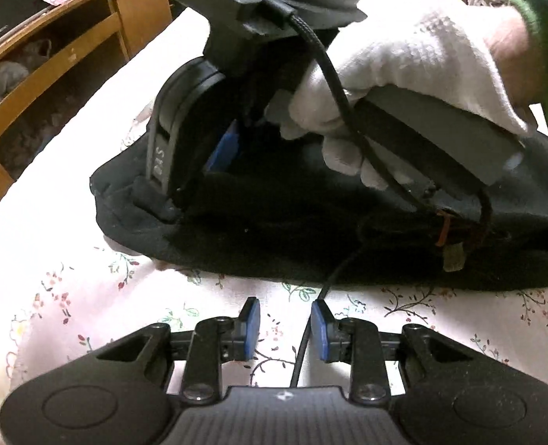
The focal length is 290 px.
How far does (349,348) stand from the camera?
92mm

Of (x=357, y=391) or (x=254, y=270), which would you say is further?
(x=254, y=270)

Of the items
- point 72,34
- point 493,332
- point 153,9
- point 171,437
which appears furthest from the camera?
point 153,9

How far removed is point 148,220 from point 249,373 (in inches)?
4.27

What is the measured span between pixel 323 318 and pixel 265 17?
0.112 meters

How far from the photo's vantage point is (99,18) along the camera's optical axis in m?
0.559

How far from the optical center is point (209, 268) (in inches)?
6.26

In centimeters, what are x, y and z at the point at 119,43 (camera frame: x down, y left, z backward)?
(-54.5, 47.1, -67.0)

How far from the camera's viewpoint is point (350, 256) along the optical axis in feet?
0.517

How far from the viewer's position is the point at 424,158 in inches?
3.85

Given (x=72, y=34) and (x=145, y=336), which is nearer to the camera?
(x=145, y=336)

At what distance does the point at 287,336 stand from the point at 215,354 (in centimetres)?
7.1

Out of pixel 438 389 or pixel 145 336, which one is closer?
pixel 438 389

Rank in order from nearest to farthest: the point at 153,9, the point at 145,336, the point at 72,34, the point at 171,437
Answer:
1. the point at 171,437
2. the point at 145,336
3. the point at 72,34
4. the point at 153,9

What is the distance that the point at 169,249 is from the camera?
161 millimetres

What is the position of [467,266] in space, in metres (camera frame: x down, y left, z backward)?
(0.026, -0.118, -0.148)

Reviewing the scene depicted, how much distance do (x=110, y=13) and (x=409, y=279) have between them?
0.955 meters

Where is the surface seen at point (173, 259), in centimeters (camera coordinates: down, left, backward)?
(2.1, 5.8, -15.9)

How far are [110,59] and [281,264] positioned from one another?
895mm

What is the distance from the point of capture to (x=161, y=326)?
0.093m

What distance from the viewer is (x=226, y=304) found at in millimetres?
150

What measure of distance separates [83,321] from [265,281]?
11.4 centimetres

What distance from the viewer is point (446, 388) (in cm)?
5.2
